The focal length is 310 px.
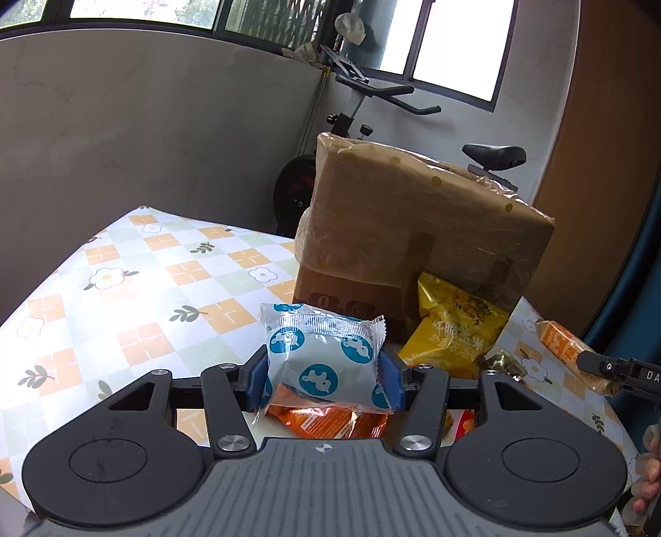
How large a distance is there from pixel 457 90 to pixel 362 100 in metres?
0.548

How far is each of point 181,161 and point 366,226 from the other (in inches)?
41.89

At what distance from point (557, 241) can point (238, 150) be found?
4.196ft

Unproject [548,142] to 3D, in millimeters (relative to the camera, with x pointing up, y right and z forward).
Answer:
(557, 917, 945)

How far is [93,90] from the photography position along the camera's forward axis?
2.082ft

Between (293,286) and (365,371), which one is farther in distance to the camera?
(293,286)

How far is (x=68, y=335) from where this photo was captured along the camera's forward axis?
256 millimetres

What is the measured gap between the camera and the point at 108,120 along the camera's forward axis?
2.427 ft

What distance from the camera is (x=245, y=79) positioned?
1101 mm

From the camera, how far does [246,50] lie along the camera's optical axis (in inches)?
39.97

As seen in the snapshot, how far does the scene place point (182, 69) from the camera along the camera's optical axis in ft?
2.815

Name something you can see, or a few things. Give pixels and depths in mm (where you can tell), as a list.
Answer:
- wrapped cardboard box [413, 232]: 309 mm
- yellow corn-snack bag [455, 329]: 295 mm
- exercise bike [366, 129]: 1150 mm
- orange bag [330, 421]

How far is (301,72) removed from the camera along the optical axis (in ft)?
4.302

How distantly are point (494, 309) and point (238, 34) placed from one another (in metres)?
1.474

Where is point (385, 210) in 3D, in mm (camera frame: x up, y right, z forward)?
(67, 59, 300)

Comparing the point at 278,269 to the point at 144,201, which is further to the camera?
the point at 144,201

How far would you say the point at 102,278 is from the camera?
0.353 m

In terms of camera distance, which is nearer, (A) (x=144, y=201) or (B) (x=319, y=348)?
(B) (x=319, y=348)
